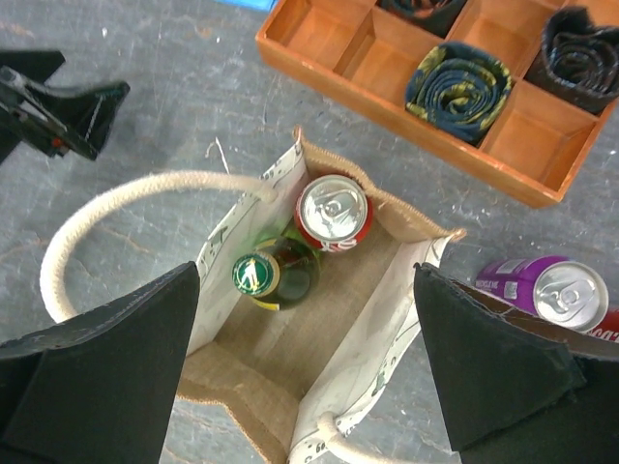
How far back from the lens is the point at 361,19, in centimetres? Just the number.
40.9
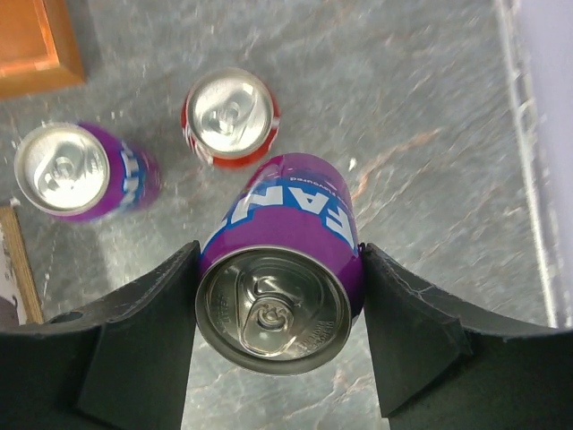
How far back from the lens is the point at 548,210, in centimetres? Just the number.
42.1
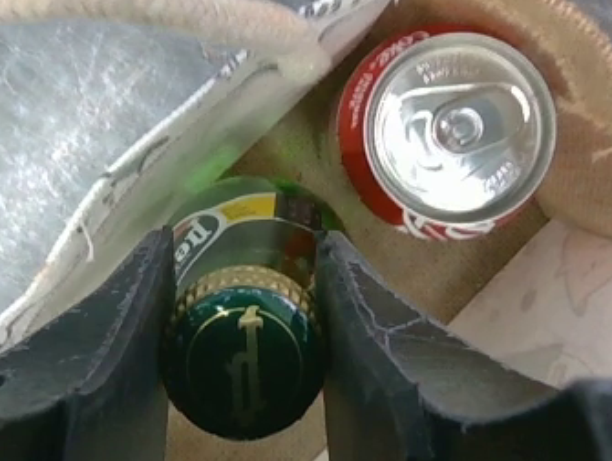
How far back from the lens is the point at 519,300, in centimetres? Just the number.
28.7
